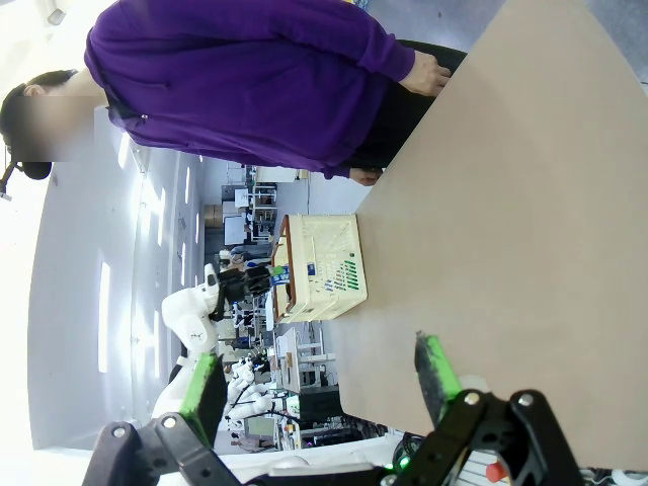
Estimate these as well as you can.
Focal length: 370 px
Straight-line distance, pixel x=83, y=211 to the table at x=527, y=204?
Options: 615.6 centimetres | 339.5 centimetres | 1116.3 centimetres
339.5 centimetres

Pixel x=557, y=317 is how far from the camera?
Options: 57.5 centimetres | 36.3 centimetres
36.3 centimetres

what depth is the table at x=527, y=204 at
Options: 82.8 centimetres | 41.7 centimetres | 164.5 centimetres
41.7 centimetres

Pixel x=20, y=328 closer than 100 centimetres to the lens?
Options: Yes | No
No

